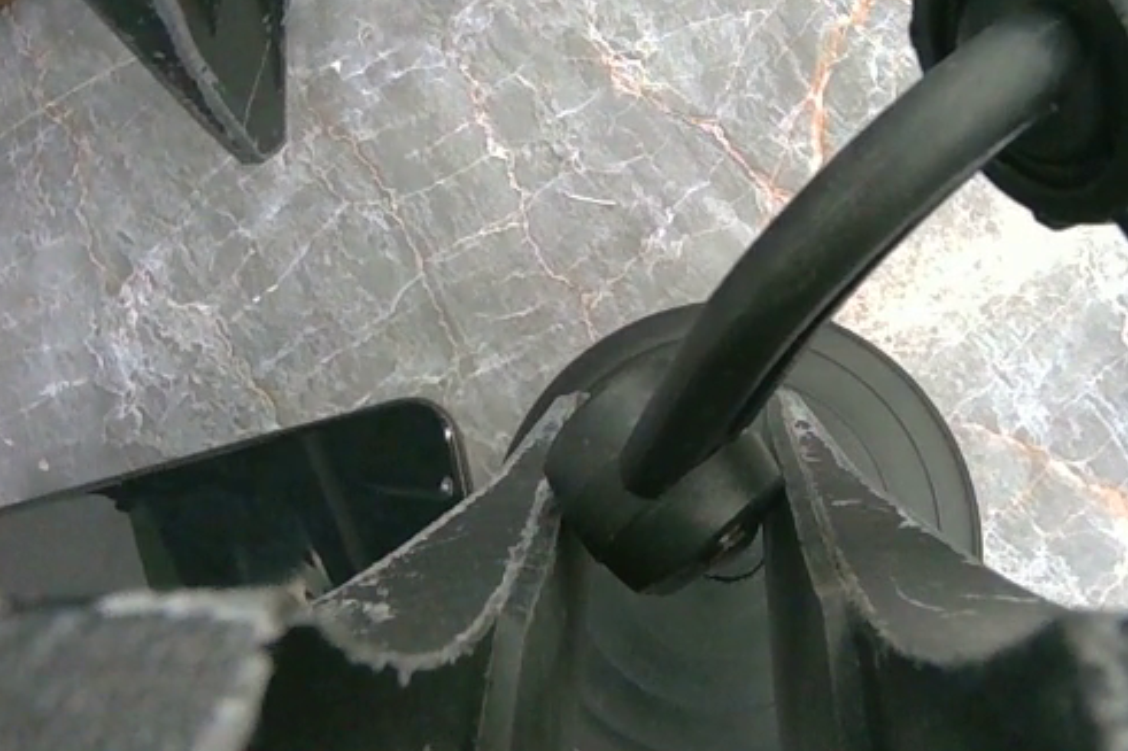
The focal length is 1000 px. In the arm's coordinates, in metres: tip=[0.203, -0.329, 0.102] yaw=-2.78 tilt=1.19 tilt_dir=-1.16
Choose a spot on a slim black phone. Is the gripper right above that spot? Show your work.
Slim black phone: at (295, 506)
Going straight down, the gripper lands at: (743, 485)
Gap right in the picture ≈ -0.106 m
Gap up in the picture ≈ -0.005 m
Picture right, in the arm's axes = (cos(yaw), sin(yaw)) = (cos(-2.78), sin(-2.78)) = (-0.935, -0.354)
Picture up, in the arm's axes = (-sin(yaw), cos(yaw)) = (0.354, -0.935)
Move = gap right × picture right + gap up × picture up = -0.106 × (-0.935, -0.354) + (-0.005) × (0.354, -0.935) = (0.097, 0.042) m
Target = tip + move = (0.203, -0.329) + (0.097, 0.042) = (0.300, -0.287) m
Distance to move = √(0.097² + 0.042²) = 0.106 m
Lined up (within 0.02 m)? 0.106 ≥ 0.02, so no
